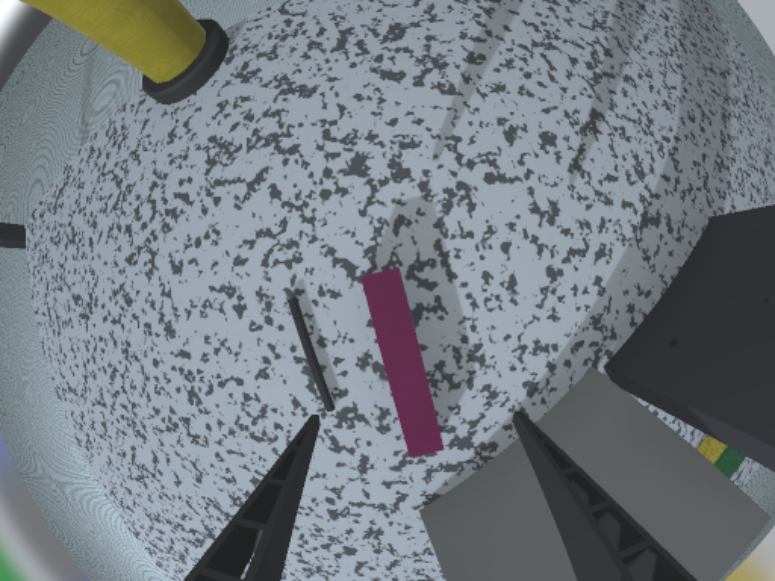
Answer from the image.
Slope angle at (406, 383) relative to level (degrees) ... 0
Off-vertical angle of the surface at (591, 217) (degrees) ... 90
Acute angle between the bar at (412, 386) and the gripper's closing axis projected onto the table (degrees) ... 75
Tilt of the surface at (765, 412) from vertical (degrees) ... 0
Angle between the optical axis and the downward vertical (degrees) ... 4
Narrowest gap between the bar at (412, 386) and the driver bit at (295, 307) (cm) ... 4.1
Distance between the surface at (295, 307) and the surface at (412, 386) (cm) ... 8.5
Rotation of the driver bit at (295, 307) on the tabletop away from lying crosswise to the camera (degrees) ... 72
